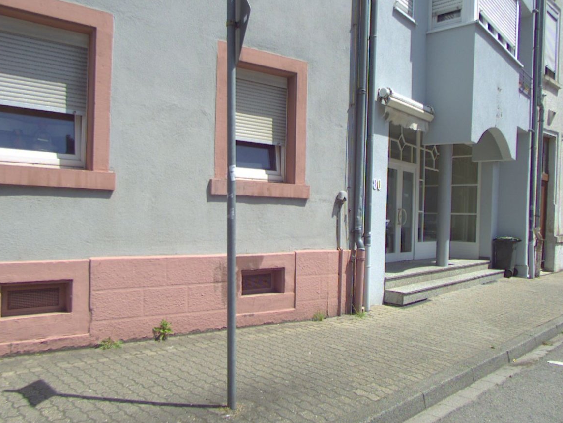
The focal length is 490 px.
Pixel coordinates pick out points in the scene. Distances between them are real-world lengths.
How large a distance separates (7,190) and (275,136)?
10.9 feet

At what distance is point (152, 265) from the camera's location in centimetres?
506

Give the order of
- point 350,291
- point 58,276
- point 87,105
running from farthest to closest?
point 350,291 → point 87,105 → point 58,276

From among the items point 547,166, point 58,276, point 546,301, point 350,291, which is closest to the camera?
point 58,276

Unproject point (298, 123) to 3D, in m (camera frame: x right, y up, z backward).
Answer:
(0.21, 1.09, -6.37)

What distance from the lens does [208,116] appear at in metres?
5.57

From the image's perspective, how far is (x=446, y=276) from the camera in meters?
9.60

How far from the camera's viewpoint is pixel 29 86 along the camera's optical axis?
453 cm

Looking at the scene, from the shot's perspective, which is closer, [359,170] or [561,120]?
[359,170]

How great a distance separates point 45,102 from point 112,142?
0.72 metres

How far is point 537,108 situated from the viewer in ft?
40.5

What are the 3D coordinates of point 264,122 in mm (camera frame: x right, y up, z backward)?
(-232, 1086, -6254)

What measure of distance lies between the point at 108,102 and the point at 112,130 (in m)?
0.27

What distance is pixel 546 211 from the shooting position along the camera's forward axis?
1408cm

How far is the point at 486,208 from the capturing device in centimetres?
1247

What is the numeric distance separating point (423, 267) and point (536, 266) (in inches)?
192

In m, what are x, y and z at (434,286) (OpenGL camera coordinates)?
(2.57, -1.22, -8.48)

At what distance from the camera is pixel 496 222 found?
12532mm

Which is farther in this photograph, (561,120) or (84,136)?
(561,120)

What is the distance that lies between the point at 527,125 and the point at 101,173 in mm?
10611

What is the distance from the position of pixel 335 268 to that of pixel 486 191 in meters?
7.29

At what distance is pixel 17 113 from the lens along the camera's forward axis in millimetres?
4794

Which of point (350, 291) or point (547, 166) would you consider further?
point (547, 166)
